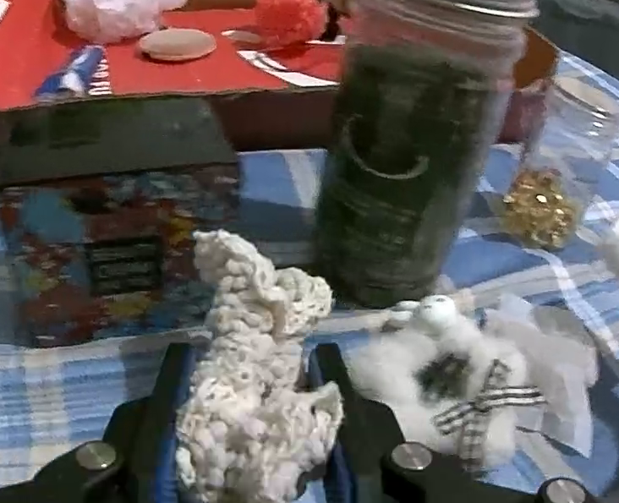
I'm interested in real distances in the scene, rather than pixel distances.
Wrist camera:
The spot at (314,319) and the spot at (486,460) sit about 7.1 cm from each other.
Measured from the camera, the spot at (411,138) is 15.1 cm away.
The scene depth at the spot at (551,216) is 23.5 cm.
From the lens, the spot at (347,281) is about 19.2 cm away.
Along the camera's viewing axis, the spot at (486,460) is 13.9 cm out.
